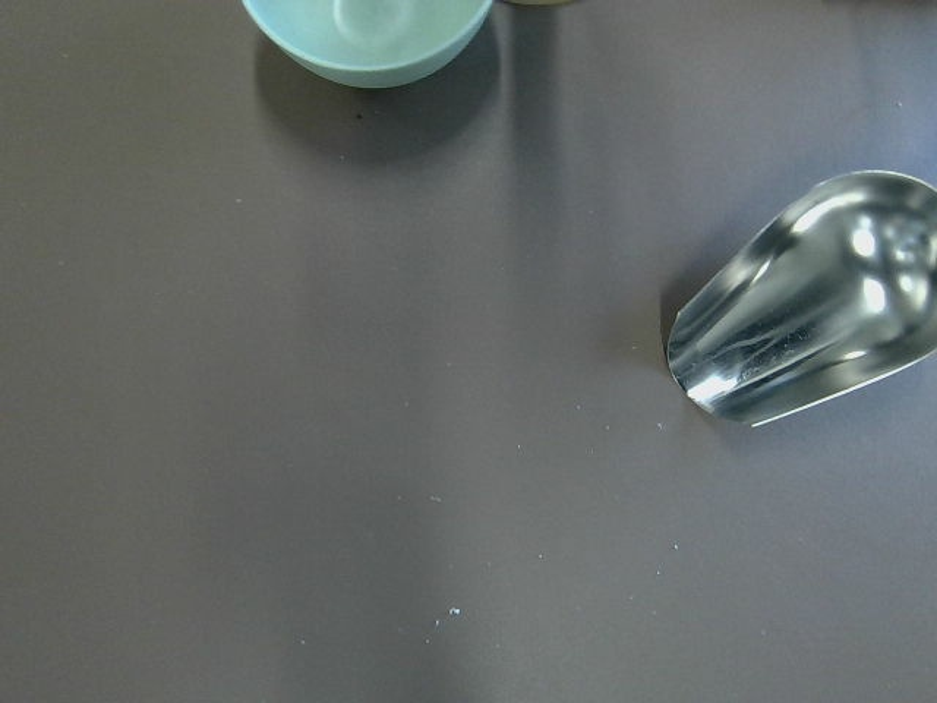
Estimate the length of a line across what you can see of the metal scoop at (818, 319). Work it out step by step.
Actual size: about 9.2 cm
Edges: (777, 216), (848, 392)
Size in the image = sqrt((848 - 777)^2 + (392 - 216)^2) = 190 px
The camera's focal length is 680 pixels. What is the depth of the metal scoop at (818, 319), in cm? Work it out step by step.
Depth = focal length * actual size / size in the image = 680 * 9.2 / 190 = 32.9 cm
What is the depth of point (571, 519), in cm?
35.0
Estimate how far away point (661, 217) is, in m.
0.364
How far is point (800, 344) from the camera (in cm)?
33.5
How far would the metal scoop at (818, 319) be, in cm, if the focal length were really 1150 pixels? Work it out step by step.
Depth = focal length * actual size / size in the image = 1150 * 9.2 / 190 = 55.7 cm
